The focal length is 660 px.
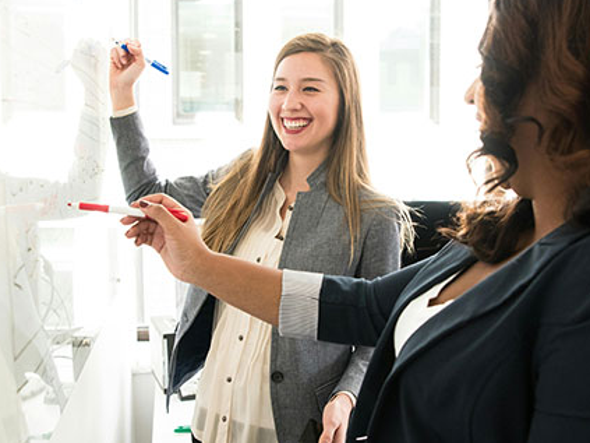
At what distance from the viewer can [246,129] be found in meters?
2.57

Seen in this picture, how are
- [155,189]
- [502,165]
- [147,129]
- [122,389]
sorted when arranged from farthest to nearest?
[147,129], [122,389], [155,189], [502,165]

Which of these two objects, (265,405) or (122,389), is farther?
(122,389)

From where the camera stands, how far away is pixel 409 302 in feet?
3.14

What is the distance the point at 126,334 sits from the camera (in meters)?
2.21

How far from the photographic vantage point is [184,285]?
2.09 m

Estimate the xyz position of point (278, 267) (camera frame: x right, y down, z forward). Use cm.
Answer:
(-4, 10, 145)

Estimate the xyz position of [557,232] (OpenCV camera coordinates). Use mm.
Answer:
(274, 12, 690)

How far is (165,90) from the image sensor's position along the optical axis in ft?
8.27

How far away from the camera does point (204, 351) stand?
162 cm

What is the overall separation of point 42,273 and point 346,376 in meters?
0.78

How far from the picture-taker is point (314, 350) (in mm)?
1407

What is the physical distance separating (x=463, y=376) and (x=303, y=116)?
927mm

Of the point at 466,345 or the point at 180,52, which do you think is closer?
the point at 466,345

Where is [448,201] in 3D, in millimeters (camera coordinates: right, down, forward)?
(451, -57, 1945)

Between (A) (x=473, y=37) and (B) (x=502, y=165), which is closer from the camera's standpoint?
(B) (x=502, y=165)

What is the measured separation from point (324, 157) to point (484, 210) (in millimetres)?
618

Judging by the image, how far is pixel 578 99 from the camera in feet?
2.20

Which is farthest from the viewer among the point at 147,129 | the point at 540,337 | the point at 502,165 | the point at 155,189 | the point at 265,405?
the point at 147,129

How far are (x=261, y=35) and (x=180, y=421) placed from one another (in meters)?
1.43

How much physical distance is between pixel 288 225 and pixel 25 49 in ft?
2.66

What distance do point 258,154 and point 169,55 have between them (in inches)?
41.8

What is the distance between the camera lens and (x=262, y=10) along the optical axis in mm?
2541
